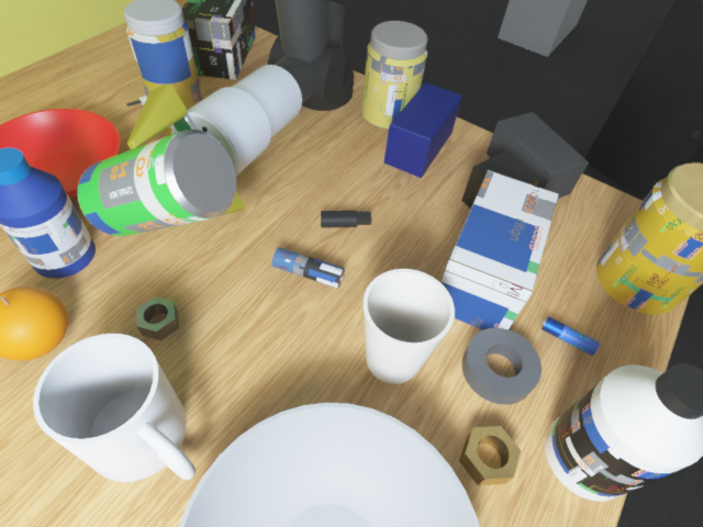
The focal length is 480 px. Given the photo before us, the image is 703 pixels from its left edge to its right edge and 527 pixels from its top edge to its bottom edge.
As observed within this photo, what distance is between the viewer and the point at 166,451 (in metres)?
0.302

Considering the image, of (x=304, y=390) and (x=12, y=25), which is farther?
(x=12, y=25)

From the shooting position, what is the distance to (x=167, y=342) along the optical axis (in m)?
0.431

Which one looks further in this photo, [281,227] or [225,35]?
[225,35]

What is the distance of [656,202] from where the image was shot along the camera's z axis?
1.373 ft

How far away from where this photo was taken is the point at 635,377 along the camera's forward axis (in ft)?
1.036

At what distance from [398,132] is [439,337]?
287 millimetres

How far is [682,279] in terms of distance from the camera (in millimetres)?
430

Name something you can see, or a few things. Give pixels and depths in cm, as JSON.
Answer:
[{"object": "bottle", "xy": [42, 219], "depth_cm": 40.8}, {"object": "plug", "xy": [345, 219], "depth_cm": 51.5}, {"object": "cup", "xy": [406, 320], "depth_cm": 42.5}, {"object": "jar", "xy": [163, 48], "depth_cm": 50.5}]

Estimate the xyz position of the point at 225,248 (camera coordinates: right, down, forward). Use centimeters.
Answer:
(-13.0, -1.5, 49.9)

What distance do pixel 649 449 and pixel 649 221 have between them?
213mm

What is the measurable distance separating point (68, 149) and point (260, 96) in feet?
0.888

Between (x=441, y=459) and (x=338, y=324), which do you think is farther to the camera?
(x=338, y=324)

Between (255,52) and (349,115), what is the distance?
0.673 feet

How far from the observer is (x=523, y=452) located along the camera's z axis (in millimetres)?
392

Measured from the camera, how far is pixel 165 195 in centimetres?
33.7

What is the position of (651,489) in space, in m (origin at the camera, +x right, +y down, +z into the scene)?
(0.741, 0.556, 1.188)

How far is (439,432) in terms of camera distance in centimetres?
39.8
